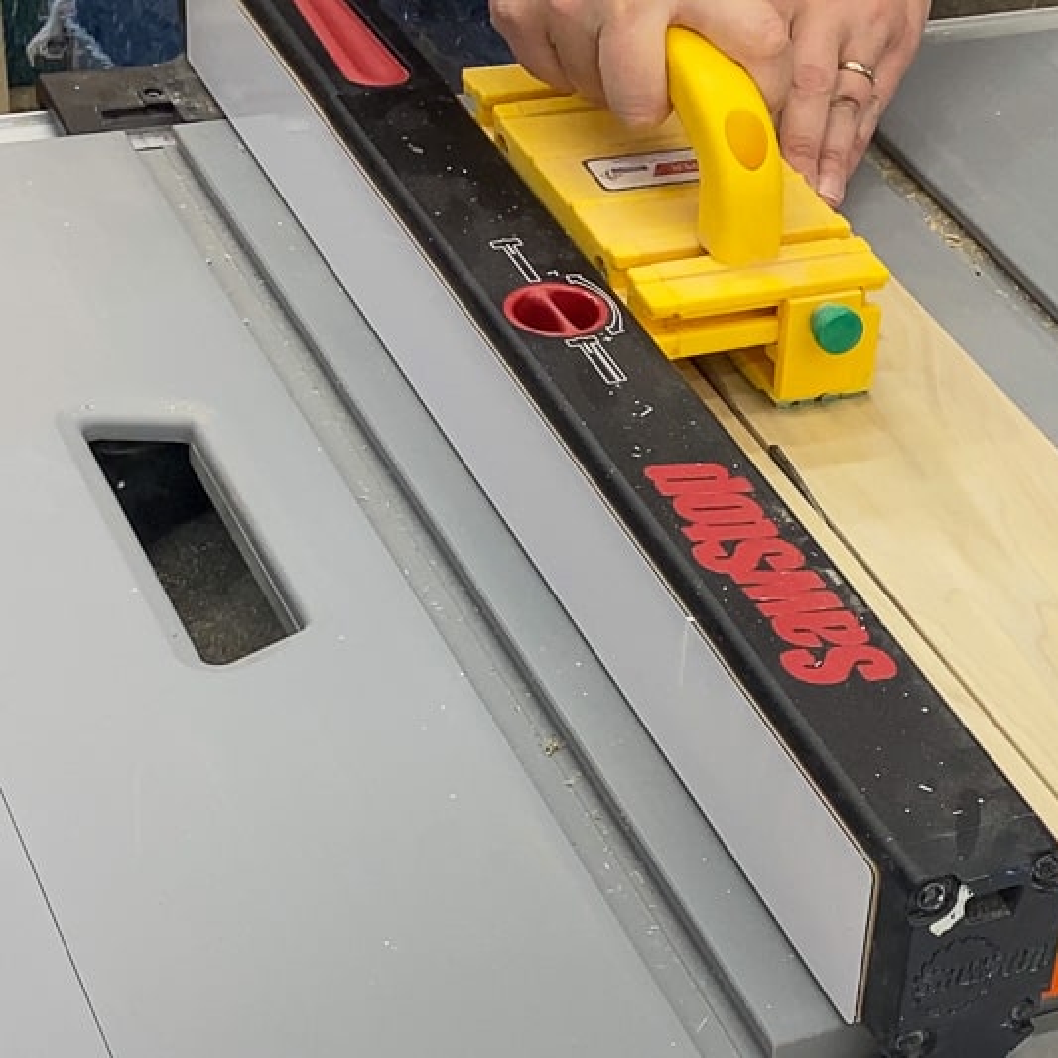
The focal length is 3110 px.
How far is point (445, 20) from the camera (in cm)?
148.8
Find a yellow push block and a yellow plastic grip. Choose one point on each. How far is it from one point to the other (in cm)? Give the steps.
Yellow push block: at (701, 223), depth ≈ 122.6 cm
Yellow plastic grip: at (727, 149), depth ≈ 120.3 cm
Gap in the image plane ≈ 2.8 cm
Depth gap = 122.6 − 120.3 = 2.3 cm
Straight-line distance = √(gap in the image plane² + depth gap²) = √(2.8² + 2.3²) = 3.6 cm
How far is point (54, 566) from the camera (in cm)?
114.3
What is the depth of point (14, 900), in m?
1.024
